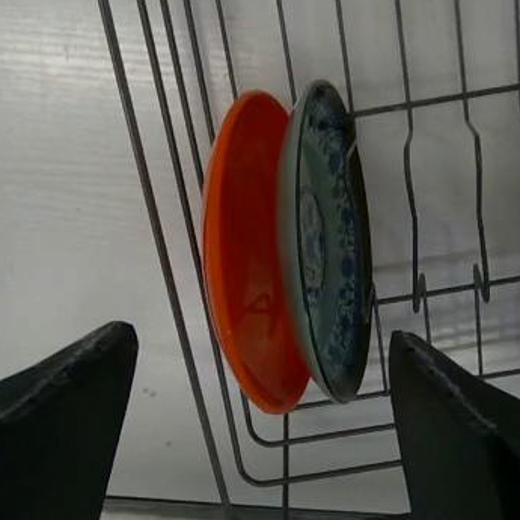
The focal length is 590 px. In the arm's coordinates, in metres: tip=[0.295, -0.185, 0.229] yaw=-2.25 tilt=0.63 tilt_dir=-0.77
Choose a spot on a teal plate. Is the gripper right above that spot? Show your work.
Teal plate: pixel (306, 196)
Spot straight below the gripper: (253, 260)
Error right in the image: about 0.021 m
Error up in the image: about 0.025 m
Image right, in the arm's axes = (cos(yaw), sin(yaw)) = (cos(-2.25), sin(-2.25)) = (-0.628, -0.778)
Image up, in the arm's axes = (-sin(yaw), cos(yaw)) = (0.778, -0.628)
Move = error right * image right + error up * image up = 0.021 * (-0.628, -0.778) + 0.025 * (0.778, -0.628) = (0.006, -0.032) m
New position = tip + move = (0.295, -0.185) + (0.006, -0.032) = (0.301, -0.217) m
Length of the move = sqrt(0.006^2 + (-0.032)^2) = 0.033 m
Lined up (within 0.02 m)? 0.033 >= 0.02, so no
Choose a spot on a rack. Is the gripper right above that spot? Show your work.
Rack: pixel (166, 48)
Spot straight below the gripper: (253, 260)
Error right in the image: about -0.045 m
Error up in the image: about 0.091 m
Image right, in the arm's axes = (cos(yaw), sin(yaw)) = (cos(-2.25), sin(-2.25)) = (-0.628, -0.778)
Image up, in the arm's axes = (-sin(yaw), cos(yaw)) = (0.778, -0.628)
Move = error right * image right + error up * image up = -0.045 * (-0.628, -0.778) + 0.091 * (0.778, -0.628) = (0.099, -0.022) m
New position = tip + move = (0.295, -0.185) + (0.099, -0.022) = (0.394, -0.207) m
Length of the move = sqrt(0.099^2 + (-0.022)^2) = 0.101 m
Lined up (within 0.02 m)? 0.101 >= 0.02, so no
